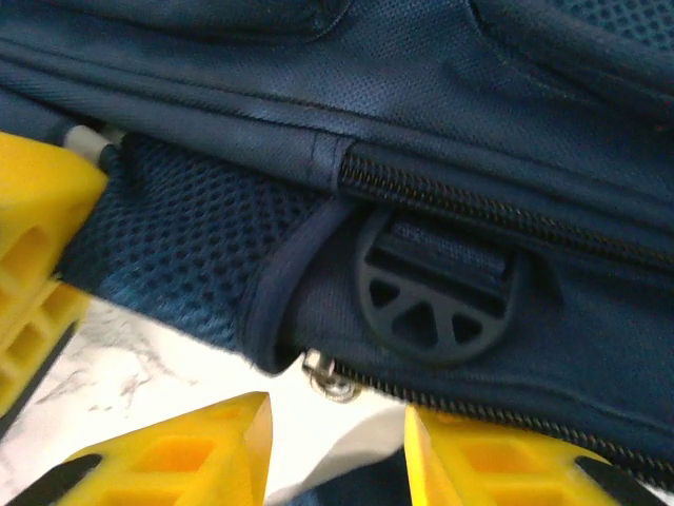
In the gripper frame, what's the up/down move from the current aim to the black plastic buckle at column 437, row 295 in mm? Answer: 35 mm up
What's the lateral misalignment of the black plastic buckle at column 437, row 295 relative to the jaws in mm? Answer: 17 mm to the right
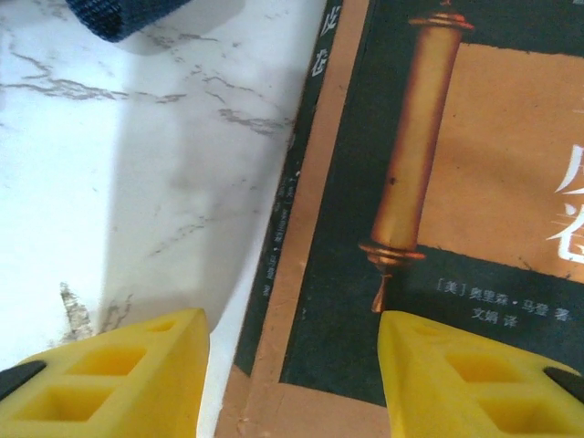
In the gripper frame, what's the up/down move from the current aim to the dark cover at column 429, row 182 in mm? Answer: 31 mm up
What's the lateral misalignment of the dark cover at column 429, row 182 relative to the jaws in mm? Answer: 38 mm to the right
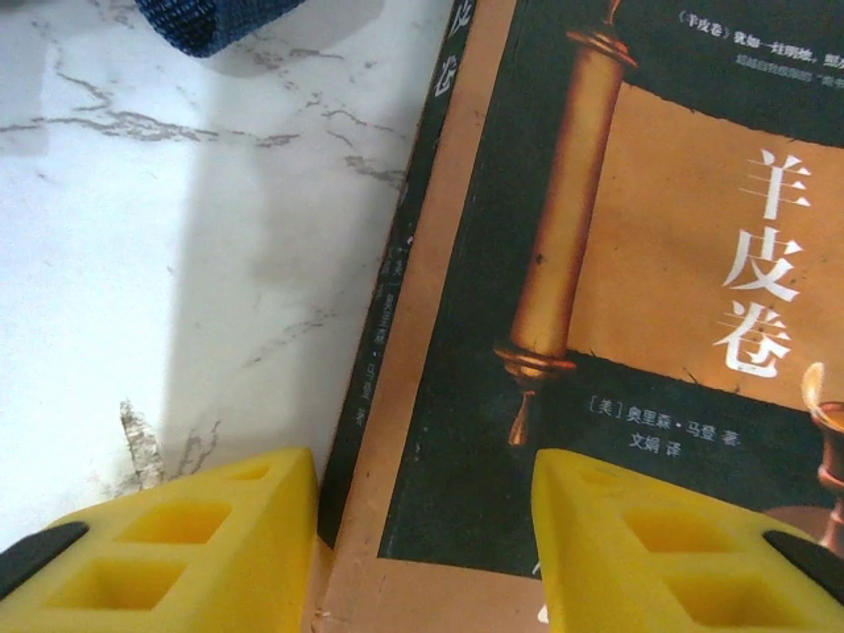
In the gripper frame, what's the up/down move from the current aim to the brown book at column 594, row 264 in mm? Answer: 32 mm up
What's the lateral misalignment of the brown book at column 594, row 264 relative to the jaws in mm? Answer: 32 mm to the right
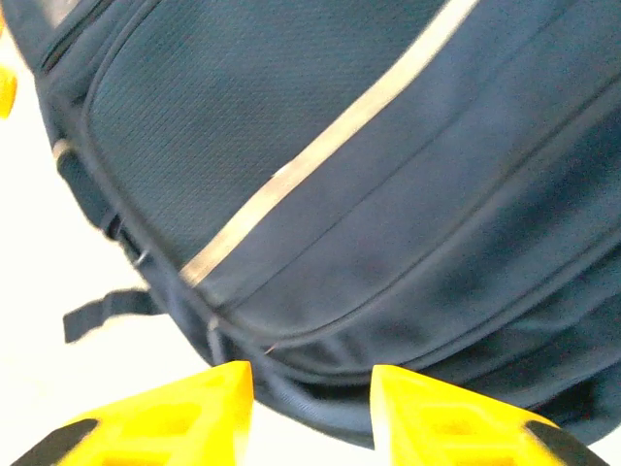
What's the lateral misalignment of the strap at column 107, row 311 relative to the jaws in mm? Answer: 165 mm to the left
